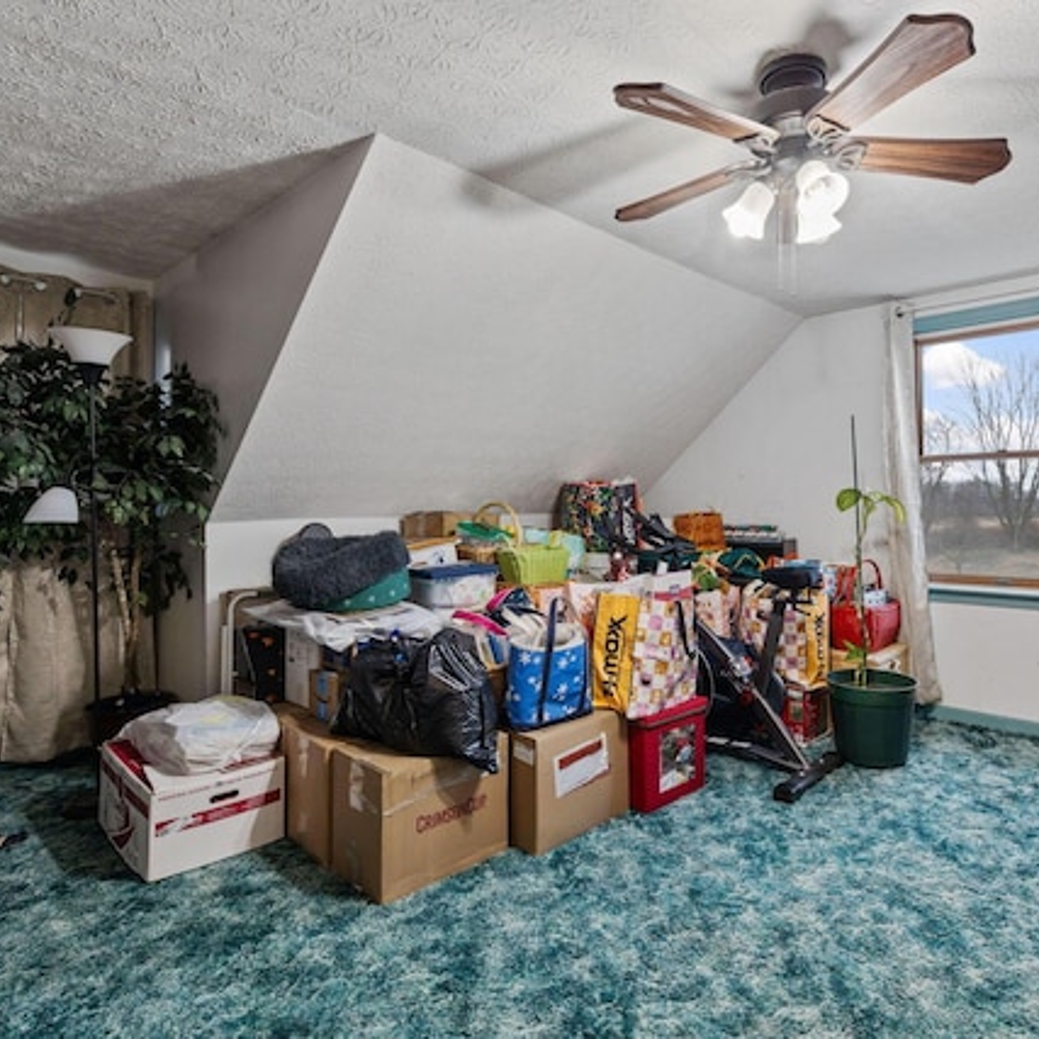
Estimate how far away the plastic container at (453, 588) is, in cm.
309.6
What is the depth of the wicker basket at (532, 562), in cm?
336.9
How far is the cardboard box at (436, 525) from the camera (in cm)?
370.1
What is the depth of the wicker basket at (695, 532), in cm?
432.4
